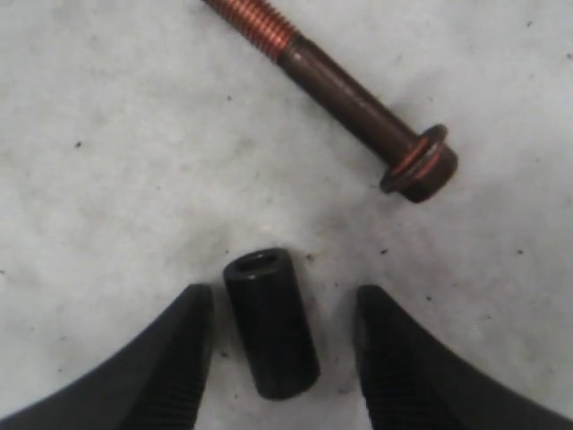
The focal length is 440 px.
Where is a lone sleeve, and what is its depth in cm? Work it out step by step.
Location: (271, 323)
Endpoints: (253, 253), (294, 396)
Apparent span = √((294 − 253)² + (396 − 253)²) = 149 px
Physical span ≈ 3.8 cm
Depth = focal length × physical span ÷ apparent span = 440 × 3.8 ÷ 149 = 11.2 cm
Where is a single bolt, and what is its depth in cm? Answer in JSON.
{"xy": [359, 107], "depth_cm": 10.3}
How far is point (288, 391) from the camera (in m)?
0.114
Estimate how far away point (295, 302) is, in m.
0.113
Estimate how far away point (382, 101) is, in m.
0.112
